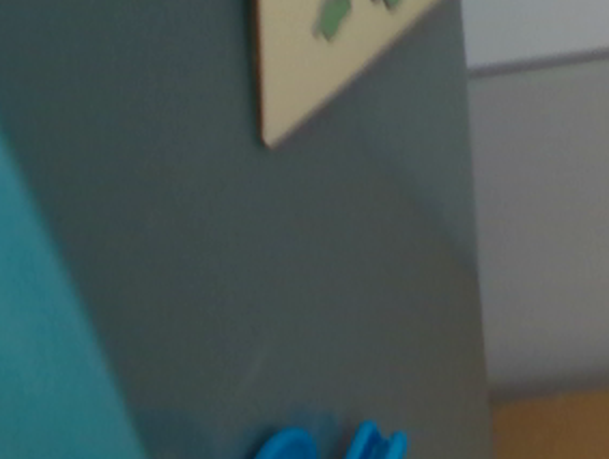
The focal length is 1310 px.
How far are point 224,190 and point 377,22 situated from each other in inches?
1.55

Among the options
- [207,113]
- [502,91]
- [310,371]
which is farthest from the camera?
[502,91]

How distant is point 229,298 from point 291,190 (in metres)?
0.022

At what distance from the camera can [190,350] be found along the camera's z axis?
180 millimetres

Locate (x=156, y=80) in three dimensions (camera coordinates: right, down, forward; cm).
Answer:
(-1.8, -1.8, 15.9)

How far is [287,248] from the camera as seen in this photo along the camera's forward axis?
0.667ft

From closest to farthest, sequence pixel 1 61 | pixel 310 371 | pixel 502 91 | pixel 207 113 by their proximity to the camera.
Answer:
1. pixel 1 61
2. pixel 207 113
3. pixel 310 371
4. pixel 502 91

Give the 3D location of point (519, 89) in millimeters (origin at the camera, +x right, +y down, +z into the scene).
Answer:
(69, -45, 418)

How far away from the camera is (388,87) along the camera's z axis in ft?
0.755

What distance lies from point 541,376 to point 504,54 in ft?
0.479

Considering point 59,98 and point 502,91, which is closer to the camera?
point 59,98

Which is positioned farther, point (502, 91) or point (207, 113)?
point (502, 91)

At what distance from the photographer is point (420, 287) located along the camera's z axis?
26.6cm

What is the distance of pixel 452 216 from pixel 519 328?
0.217 m

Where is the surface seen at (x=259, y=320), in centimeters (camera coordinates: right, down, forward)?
(-0.7, 1.4, 19.9)

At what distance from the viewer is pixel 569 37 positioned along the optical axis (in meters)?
0.406

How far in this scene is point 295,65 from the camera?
0.185 metres

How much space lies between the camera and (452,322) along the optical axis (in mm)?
291

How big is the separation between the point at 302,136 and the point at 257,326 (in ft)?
0.097

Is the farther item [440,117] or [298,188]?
[440,117]

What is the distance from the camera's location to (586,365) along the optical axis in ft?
1.625

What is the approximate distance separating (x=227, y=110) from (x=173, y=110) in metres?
0.014

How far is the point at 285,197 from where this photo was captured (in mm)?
199
